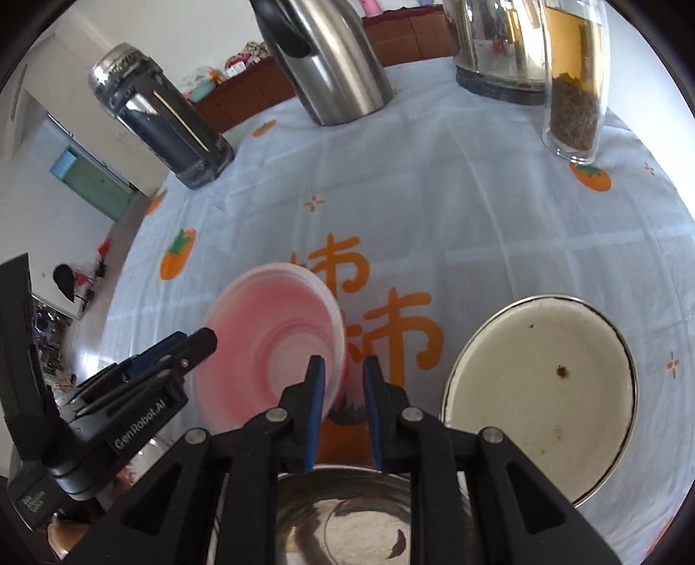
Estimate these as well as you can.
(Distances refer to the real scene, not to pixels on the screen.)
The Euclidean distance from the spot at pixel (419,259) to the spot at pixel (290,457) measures 16 cm.
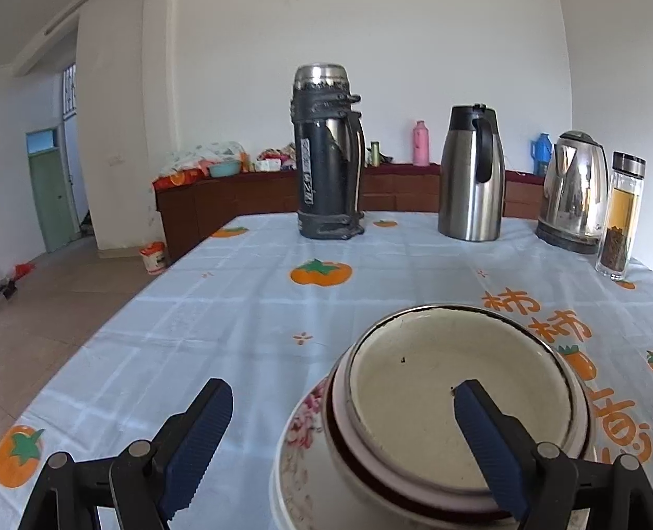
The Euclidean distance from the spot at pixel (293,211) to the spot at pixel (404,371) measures 228 cm.
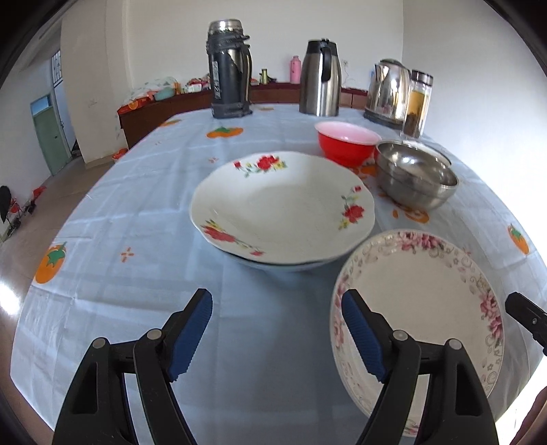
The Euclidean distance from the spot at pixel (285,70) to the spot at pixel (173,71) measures 143 cm.
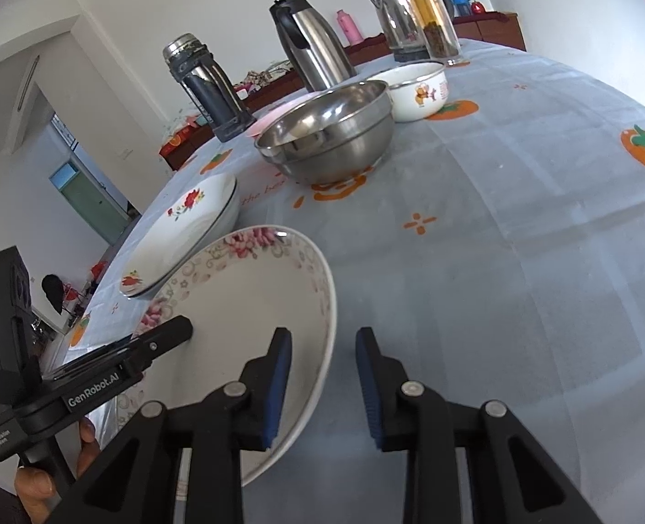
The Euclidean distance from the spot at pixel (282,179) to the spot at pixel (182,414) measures 27 cm.
